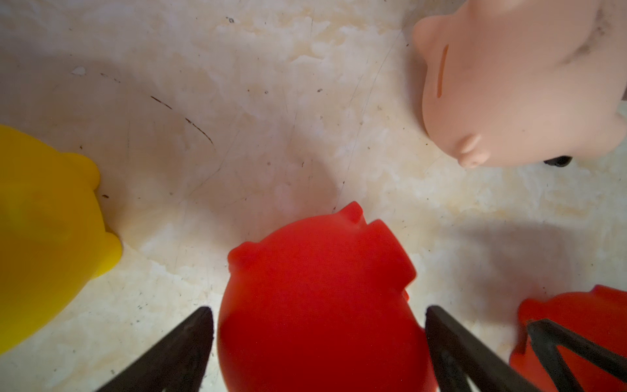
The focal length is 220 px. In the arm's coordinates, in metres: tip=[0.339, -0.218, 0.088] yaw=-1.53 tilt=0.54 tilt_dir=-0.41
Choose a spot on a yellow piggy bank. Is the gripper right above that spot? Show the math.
Yellow piggy bank: pixel (57, 247)
Going straight down, the gripper lands at: (316, 318)
Gap right in the image ≈ -0.104 m
Gap up in the image ≈ 0.031 m
Image right, in the arm's axes = (cos(yaw), sin(yaw)) = (cos(-1.53), sin(-1.53)) = (0.041, -0.999)
Image up, in the arm's axes = (-sin(yaw), cos(yaw)) = (0.999, 0.041)
Move = gap right * image right + gap up * image up = -0.104 * (0.041, -0.999) + 0.031 * (0.999, 0.041) = (0.027, 0.105) m
Target = tip + move = (0.339, -0.218) + (0.027, 0.105) = (0.366, -0.113) m
Length of the move = sqrt(0.027^2 + 0.105^2) = 0.108 m
Lined up (within 0.02 m)? 0.108 >= 0.02, so no
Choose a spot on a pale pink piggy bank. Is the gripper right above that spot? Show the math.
Pale pink piggy bank: pixel (525, 85)
Going straight down, the gripper lands at: (316, 318)
Gap right in the image ≈ 0.109 m
Gap up in the image ≈ 0.103 m
Image right, in the arm's axes = (cos(yaw), sin(yaw)) = (cos(-1.53), sin(-1.53)) = (0.041, -0.999)
Image up, in the arm's axes = (-sin(yaw), cos(yaw)) = (0.999, 0.041)
Move = gap right * image right + gap up * image up = 0.109 * (0.041, -0.999) + 0.103 * (0.999, 0.041) = (0.107, -0.105) m
Target = tip + move = (0.339, -0.218) + (0.107, -0.105) = (0.446, -0.323) m
Length of the move = sqrt(0.107^2 + (-0.105)^2) = 0.150 m
Lined up (within 0.02 m)? 0.150 >= 0.02, so no
